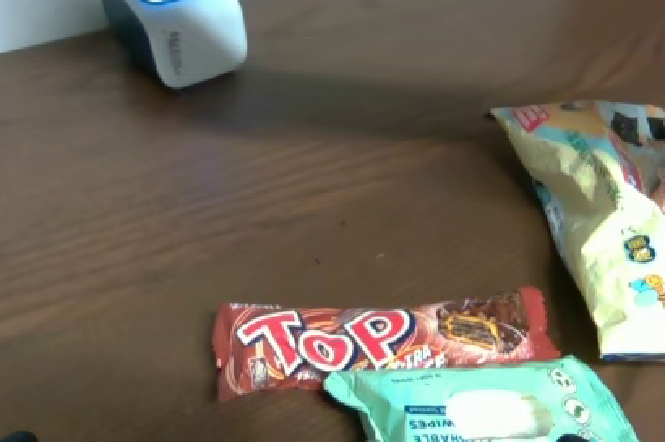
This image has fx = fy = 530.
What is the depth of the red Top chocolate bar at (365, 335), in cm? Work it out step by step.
Real span ≈ 17.1 cm
Edge pixels: (215, 352), (546, 316)
Span in the image = √((546 - 215)² + (352 - 316)²) = 333 px
Distance = focal length · real span / span in the image = 530 · 17.1 / 333 = 27.2 cm
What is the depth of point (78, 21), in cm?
51.1
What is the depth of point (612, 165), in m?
0.292
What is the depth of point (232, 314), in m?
0.272
